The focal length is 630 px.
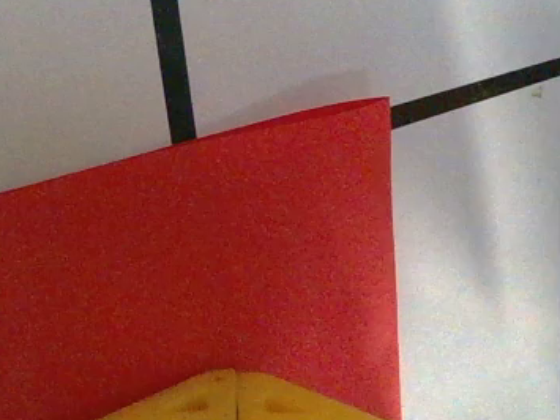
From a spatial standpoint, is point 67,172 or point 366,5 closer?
point 67,172

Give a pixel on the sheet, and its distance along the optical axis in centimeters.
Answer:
[33, 315], 7.6 centimeters

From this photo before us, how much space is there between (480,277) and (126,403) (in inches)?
3.15

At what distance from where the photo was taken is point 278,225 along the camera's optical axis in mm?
96

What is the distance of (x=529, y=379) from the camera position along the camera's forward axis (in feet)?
0.512

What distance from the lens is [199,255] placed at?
0.089m

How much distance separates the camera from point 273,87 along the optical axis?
90mm

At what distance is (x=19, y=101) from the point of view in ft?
0.221

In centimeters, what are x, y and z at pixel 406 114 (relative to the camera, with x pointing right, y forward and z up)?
(2.2, 11.0, 1.7)

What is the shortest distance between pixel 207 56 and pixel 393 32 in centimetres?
3.7

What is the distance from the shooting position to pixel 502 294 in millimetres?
141

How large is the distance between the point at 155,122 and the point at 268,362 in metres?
0.044

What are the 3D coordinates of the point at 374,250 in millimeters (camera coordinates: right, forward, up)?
(16, 110, -7)

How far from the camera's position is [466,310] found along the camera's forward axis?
0.133m

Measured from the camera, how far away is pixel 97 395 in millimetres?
83

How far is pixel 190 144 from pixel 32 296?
2.7 cm

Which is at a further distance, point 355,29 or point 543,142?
point 543,142
